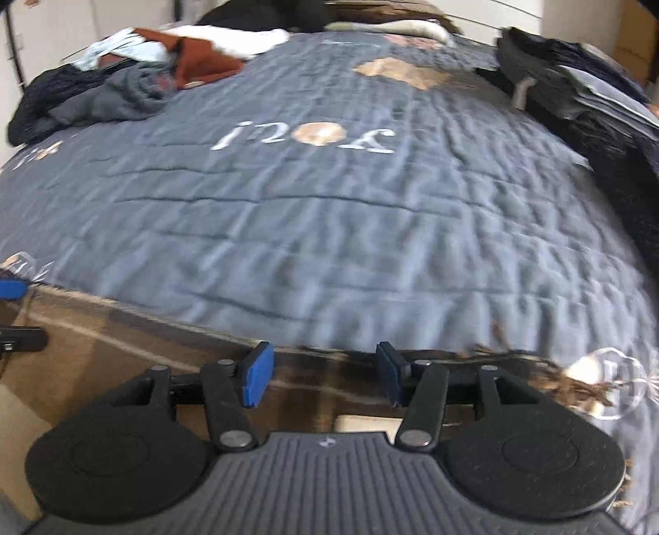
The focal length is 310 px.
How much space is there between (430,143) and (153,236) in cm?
31.2

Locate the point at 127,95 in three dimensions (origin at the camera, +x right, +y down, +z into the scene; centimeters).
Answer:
(-33.6, -30.9, 36.9)

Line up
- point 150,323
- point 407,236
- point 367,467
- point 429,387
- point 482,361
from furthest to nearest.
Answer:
point 407,236, point 150,323, point 482,361, point 429,387, point 367,467

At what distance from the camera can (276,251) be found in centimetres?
21.6

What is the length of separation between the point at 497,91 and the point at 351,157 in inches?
19.67

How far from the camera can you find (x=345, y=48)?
682mm

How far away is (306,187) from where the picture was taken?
0.262 m

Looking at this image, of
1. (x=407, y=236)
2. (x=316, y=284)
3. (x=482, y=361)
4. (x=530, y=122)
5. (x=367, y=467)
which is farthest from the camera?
(x=530, y=122)

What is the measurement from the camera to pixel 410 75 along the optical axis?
1.755 ft

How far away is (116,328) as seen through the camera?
0.154 metres

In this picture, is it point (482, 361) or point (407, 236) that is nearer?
point (482, 361)

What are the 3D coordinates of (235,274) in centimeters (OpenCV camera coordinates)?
(-6.2, -0.2, 20.3)

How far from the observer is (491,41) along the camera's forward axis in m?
1.026

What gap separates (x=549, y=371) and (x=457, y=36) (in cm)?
155.6

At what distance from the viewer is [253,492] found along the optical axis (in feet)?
0.141

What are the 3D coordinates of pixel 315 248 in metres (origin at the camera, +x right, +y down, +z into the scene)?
(-0.008, -0.020, 0.218)

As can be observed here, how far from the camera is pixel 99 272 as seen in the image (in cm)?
20.1

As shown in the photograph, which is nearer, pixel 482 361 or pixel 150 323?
pixel 482 361

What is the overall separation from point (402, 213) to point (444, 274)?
6.6 cm

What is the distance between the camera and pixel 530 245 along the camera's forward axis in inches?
8.71

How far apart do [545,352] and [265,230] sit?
22.1 cm

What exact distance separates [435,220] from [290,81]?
1.389 feet
